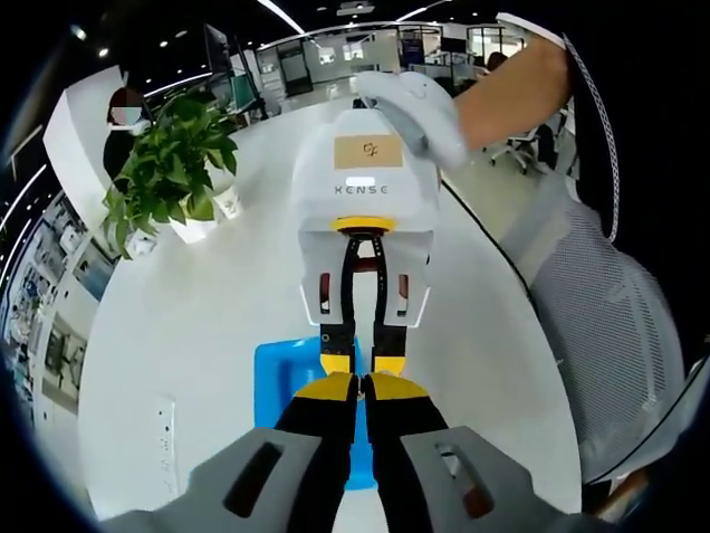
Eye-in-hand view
> please estimate depth for the spot at pixel <520, 359>
a) 44 centimetres
b) 23 centimetres
b
> Compute the depth of the spot at pixel <277, 73> in camera coordinates.
a) 573 centimetres
b) 383 centimetres
c) 256 centimetres
d) 857 centimetres
b
> is the spot at pixel <297, 258> closer than 80 centimetres to the camera
a) No
b) Yes
b
